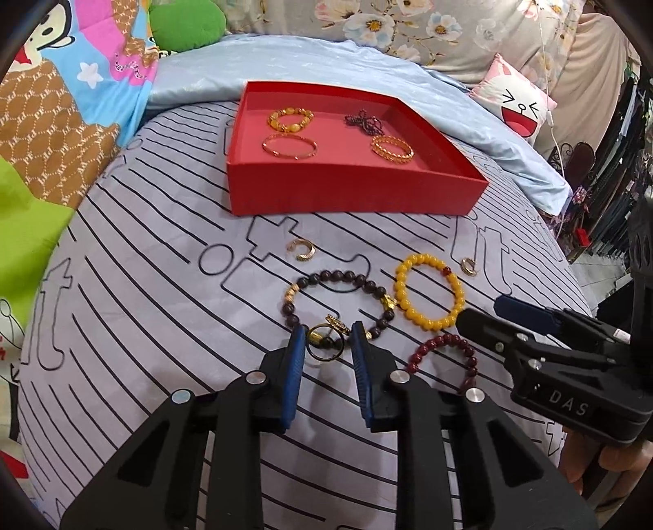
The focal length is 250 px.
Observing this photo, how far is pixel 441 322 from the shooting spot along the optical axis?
0.528ft

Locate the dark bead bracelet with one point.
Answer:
[338,304]

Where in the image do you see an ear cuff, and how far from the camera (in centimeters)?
(300, 248), 17.9 centimeters

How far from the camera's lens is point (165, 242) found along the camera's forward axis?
15.8 centimetres

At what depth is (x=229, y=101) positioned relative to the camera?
31.8cm

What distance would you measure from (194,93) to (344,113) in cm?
24.4

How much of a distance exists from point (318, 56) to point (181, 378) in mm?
778

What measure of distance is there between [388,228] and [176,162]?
225 millimetres

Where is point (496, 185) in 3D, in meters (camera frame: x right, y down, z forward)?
(0.278, -0.131, 0.328)

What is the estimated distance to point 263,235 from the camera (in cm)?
18.0

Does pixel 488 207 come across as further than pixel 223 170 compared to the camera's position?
Yes

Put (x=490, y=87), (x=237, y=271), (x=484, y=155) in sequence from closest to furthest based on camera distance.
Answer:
(x=237, y=271), (x=484, y=155), (x=490, y=87)

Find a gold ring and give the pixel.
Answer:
(325, 347)

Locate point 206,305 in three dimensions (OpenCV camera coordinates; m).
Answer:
(-0.074, 0.025, 0.141)

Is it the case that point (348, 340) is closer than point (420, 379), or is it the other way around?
point (420, 379)

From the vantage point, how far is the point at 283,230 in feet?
0.610

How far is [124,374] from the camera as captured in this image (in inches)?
4.00

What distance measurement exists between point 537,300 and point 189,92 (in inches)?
21.51

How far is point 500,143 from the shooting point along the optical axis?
16.58 inches

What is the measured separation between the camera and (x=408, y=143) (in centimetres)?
32.3
